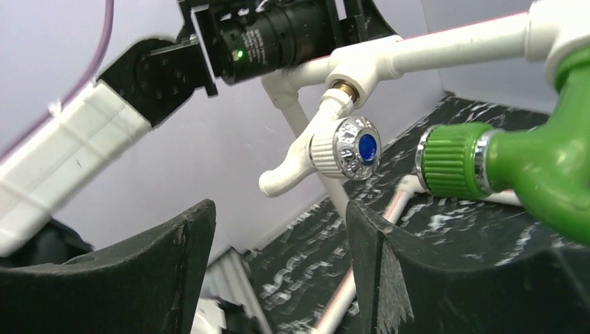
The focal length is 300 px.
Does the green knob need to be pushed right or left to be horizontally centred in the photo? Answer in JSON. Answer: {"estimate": "left"}
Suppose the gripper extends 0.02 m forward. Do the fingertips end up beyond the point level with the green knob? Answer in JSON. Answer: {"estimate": true}
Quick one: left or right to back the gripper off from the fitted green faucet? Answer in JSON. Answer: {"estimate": "left"}
